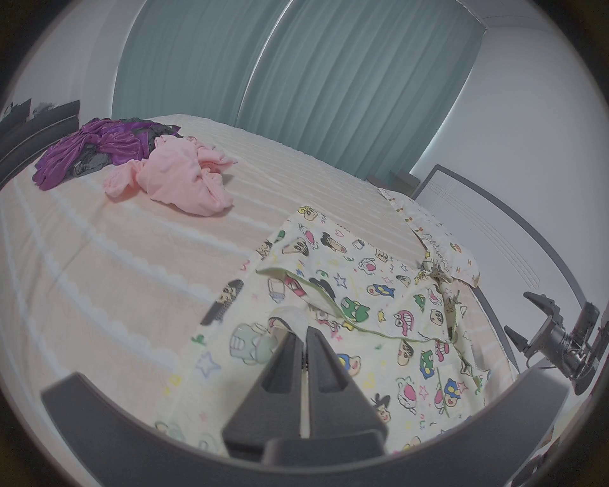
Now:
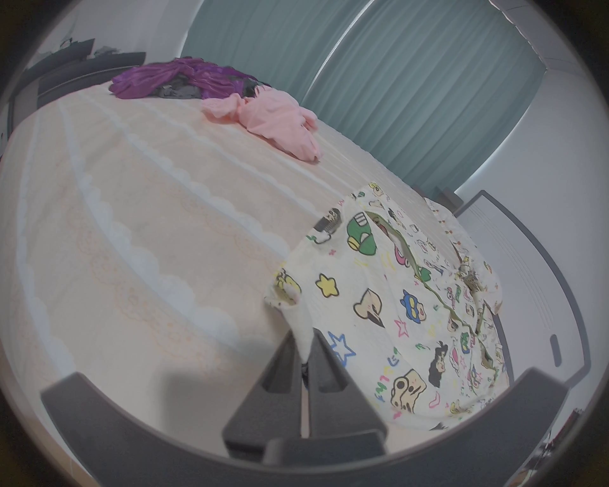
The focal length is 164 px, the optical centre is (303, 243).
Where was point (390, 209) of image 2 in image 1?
[325, 234]
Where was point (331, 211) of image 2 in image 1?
[226, 288]
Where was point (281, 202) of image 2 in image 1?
[170, 302]
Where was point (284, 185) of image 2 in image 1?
[175, 273]
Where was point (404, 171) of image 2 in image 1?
[355, 164]
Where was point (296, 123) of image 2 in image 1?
[188, 180]
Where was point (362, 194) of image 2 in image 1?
[281, 235]
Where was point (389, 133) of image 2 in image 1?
[332, 131]
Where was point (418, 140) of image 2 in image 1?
[362, 131]
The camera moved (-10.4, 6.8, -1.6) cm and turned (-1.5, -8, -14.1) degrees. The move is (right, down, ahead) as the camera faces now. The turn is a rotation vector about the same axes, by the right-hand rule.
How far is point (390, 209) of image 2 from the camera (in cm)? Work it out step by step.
Same point in image 1: (325, 234)
Lens distortion: too large to triangulate
Estimated depth ≈ 34.8 cm
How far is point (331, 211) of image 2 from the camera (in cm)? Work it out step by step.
Same point in image 1: (226, 288)
Lens distortion: small
With the camera's turn undone = (226, 288) rotated by (1.5, 8, 14.1) degrees = (245, 265)
Parallax in x = 245 - 331 = -86 px
Pixels from centre = 245 - 303 = -58 px
Depth = (focal length * move right - pixels from centre * move ahead) / parallax = (164 * (-10.4) - (-58) * (-1.6)) / (-86) = (-1705.6 - 92.8) / (-86) = -1798.4 / (-86) = 20.9 cm
